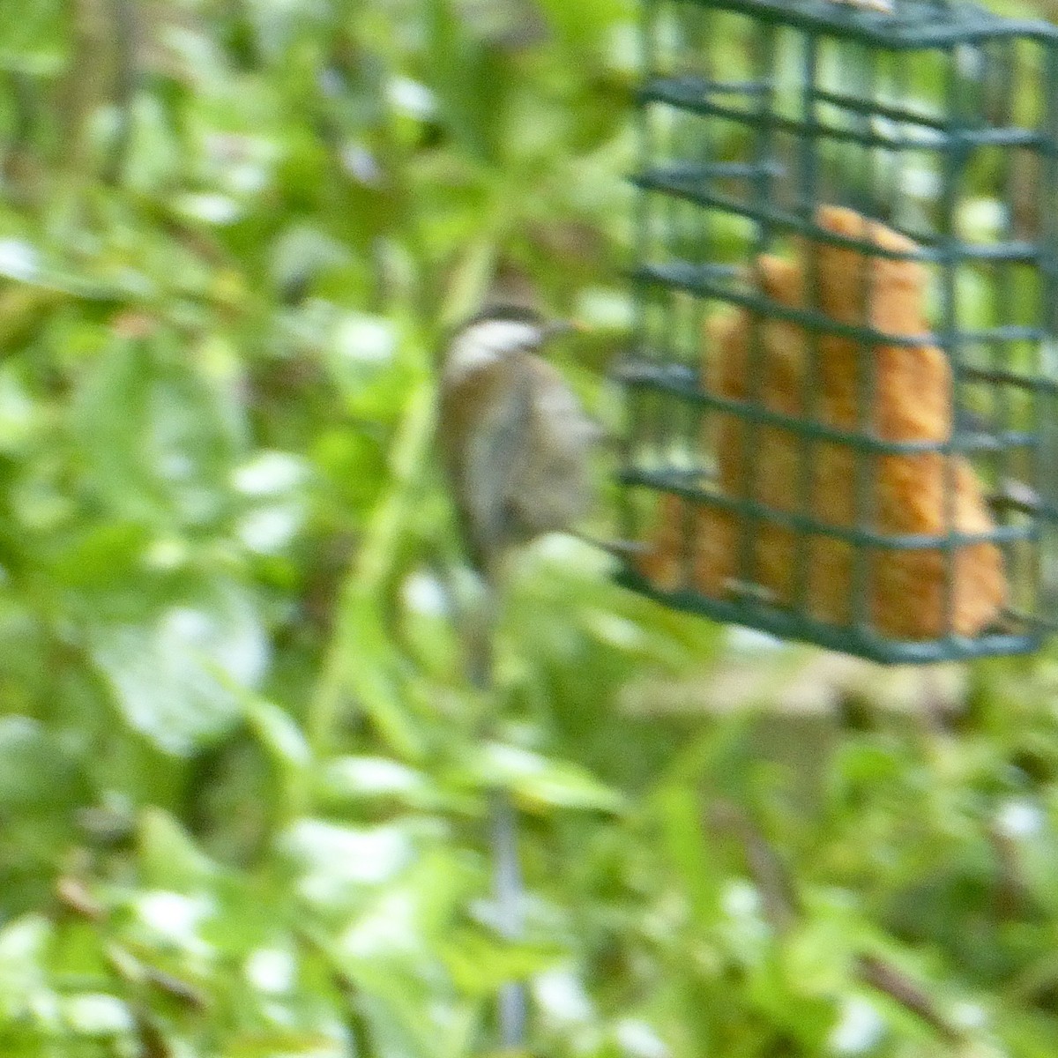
Less than 50 centimetres from the camera: is that where the small bird is? (yes/no)
=> No.
Let me know the depth of the spot at (979,584). (Unit: cm) Say it as you would aloud.
=> Ninety-one centimetres.
What's the depth to the green leaf @ (182,662)? (Unit: cm) Say it as you would aloud.
=> Ninety-six centimetres.
